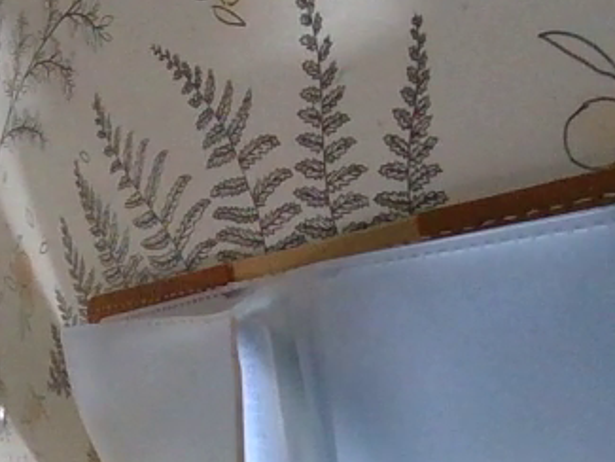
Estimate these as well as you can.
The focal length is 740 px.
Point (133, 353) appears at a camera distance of 15.4 cm.
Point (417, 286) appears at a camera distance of 10.2 cm.
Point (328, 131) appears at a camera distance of 11.7 cm.
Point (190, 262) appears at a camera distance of 14.9 cm.
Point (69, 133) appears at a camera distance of 18.7 cm.
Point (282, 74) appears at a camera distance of 12.4 cm.
